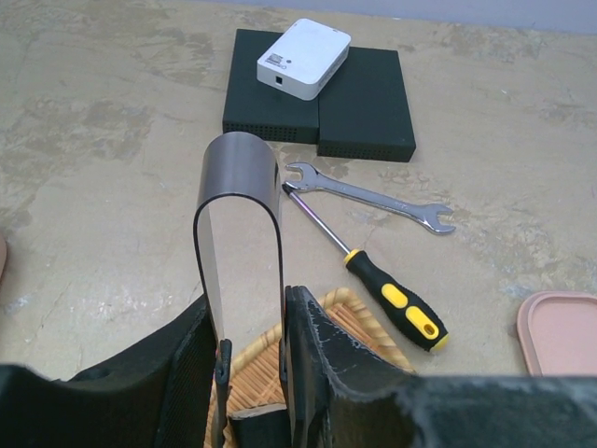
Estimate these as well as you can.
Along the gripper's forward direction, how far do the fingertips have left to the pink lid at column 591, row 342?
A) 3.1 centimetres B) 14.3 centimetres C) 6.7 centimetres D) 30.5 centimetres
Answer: C
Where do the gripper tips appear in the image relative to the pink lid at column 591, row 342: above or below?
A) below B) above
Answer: B
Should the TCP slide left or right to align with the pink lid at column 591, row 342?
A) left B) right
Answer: B
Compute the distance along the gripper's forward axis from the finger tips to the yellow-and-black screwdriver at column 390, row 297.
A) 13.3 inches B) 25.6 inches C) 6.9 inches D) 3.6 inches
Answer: D
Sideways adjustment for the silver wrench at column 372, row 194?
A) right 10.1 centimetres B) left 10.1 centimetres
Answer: A
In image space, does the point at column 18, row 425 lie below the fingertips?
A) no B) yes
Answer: B
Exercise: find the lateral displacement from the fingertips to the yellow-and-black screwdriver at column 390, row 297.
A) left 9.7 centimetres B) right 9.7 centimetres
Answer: B
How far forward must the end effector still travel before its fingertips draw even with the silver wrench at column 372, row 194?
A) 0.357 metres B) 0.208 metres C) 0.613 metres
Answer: B
